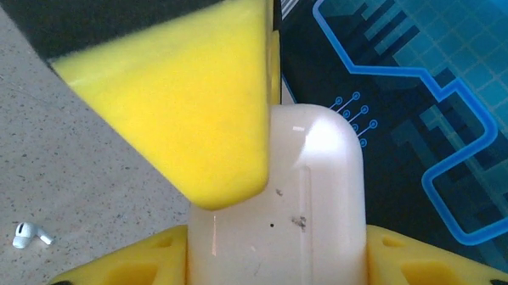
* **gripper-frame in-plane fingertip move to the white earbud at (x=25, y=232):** left by 22.4 centimeters; down by 14.7 centimeters
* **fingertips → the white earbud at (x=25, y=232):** 30.8 centimeters
